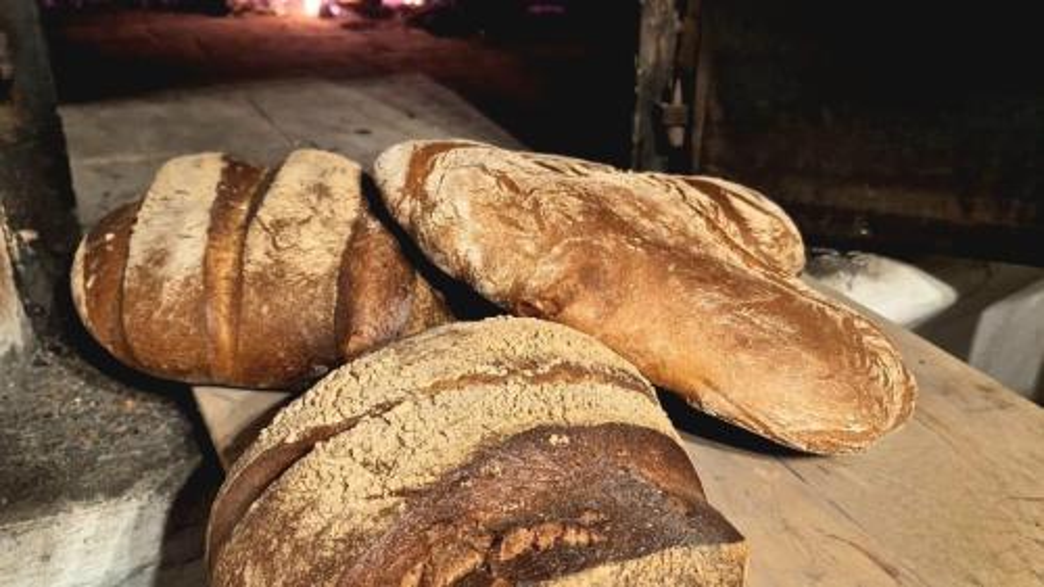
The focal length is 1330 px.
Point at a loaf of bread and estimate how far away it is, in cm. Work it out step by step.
Position in the image: (656, 283)
Endpoints: (385, 153), (911, 404)
Size in pixels = √((911 − 385)² + (404 − 153)²) = 583 px
Real size ≈ 35.0 cm
Distance = focal length × real size / size in pixels = 1330 × 35.0 / 583 = 79.8 cm
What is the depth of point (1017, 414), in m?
0.90
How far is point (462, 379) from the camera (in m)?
0.70
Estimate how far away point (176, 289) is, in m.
0.85
